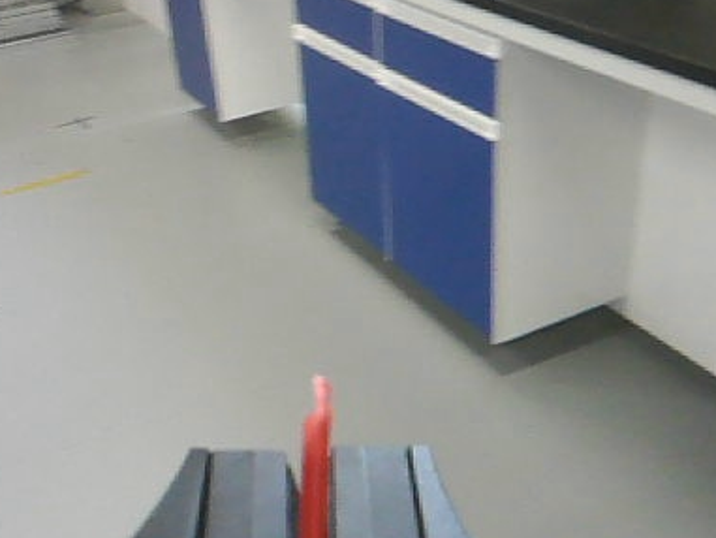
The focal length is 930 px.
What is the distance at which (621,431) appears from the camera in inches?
65.59

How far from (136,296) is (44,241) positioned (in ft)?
1.369

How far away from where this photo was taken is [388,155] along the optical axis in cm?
191.3

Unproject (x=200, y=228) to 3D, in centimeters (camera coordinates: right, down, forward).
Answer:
(-41.2, -10.6, 240.0)

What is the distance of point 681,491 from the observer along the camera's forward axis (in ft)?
5.031

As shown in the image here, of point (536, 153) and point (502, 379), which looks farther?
point (502, 379)

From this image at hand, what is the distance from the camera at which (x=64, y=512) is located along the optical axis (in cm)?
153.5

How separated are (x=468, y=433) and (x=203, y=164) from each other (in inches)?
55.37

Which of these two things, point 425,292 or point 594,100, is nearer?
point 594,100

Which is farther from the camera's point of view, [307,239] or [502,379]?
[307,239]

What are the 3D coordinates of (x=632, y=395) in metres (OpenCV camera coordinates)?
(0.507, 0.235, 1.749)

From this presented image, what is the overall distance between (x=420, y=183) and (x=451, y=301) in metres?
0.248

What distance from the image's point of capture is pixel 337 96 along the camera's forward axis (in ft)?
6.659

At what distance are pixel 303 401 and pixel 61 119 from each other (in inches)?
71.76

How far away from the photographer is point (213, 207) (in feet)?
8.192

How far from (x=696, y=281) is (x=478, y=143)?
0.493 meters

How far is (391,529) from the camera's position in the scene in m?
0.098

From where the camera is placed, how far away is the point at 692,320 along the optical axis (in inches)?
70.30

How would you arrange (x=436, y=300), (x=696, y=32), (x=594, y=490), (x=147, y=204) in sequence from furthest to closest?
(x=147, y=204) > (x=436, y=300) > (x=594, y=490) > (x=696, y=32)

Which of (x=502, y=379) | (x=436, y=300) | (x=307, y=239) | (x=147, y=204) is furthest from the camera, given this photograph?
(x=147, y=204)

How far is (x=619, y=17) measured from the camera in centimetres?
130.0

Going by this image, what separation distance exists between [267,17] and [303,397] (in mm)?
1395

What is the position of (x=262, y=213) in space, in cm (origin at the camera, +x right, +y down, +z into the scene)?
(-25.5, -14.8, 245.1)
